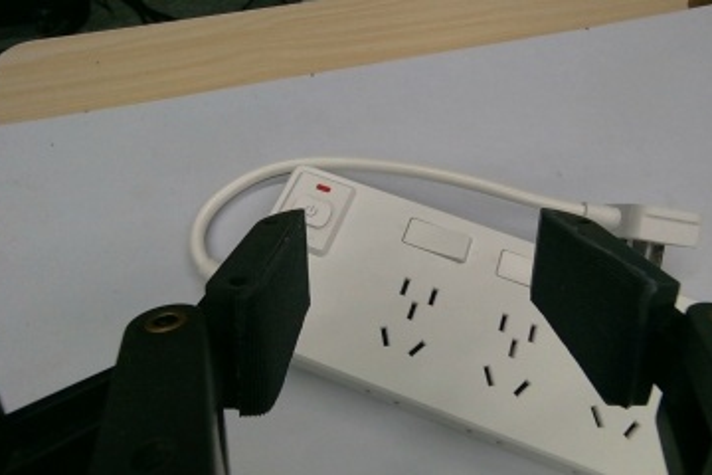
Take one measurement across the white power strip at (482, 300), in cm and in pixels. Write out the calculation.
Actual size ≈ 8.3 cm
Opposite edges: (439, 413), (508, 236)
Size in the image = √((508 − 439)² + (413 − 236)²) = 190 px
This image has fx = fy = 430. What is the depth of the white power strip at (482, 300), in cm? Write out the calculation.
Distance from the camera = focal length × actual size ÷ size in the image = 430 × 8.3 ÷ 190 = 18.8 cm
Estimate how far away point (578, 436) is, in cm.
16.2
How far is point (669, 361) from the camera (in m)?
0.07
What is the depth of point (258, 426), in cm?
17.9
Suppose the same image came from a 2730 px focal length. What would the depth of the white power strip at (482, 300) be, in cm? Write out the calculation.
Distance from the camera = focal length × actual size ÷ size in the image = 2730 × 8.3 ÷ 190 = 119.3 cm
